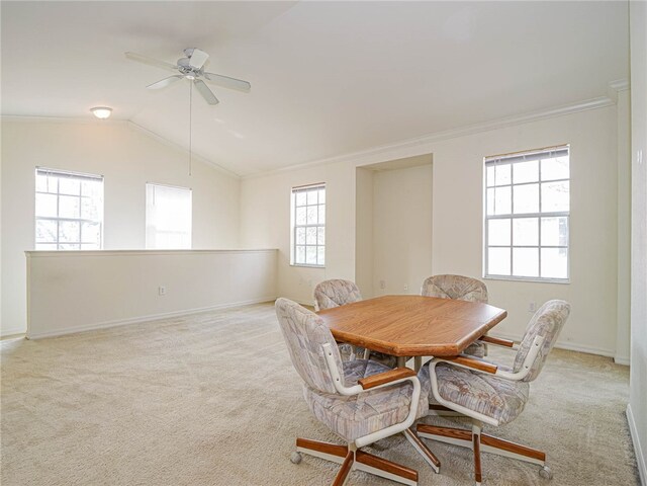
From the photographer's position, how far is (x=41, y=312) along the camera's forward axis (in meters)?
4.00

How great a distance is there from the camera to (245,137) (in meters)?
5.63

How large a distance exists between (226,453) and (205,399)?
0.71m

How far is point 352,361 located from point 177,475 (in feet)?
3.37

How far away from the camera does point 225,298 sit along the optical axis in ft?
19.1

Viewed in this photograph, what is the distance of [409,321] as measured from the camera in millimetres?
1923

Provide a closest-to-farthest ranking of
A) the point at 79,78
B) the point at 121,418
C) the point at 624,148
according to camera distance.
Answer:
the point at 121,418 → the point at 624,148 → the point at 79,78

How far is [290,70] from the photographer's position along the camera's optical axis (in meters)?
3.76

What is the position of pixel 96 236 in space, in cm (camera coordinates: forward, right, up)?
(551, -360, 10)

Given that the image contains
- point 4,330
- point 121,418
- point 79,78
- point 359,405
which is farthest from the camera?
point 4,330

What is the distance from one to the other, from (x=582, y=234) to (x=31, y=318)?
6.06 meters

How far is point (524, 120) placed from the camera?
389 cm

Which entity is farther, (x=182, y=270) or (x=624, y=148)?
(x=182, y=270)

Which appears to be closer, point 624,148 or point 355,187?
point 624,148

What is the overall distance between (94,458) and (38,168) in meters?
4.77

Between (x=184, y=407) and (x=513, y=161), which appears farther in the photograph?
(x=513, y=161)

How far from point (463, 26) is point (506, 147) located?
1.66 m

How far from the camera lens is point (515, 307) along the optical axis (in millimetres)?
3979

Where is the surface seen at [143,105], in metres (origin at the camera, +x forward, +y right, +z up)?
(5.04, -2.62, 1.99)

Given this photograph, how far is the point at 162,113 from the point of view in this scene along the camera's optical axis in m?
5.35

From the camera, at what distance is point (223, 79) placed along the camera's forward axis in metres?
3.19

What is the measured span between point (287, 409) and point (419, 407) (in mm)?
1126

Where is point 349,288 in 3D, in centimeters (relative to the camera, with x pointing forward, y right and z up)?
(264, 20, -34)
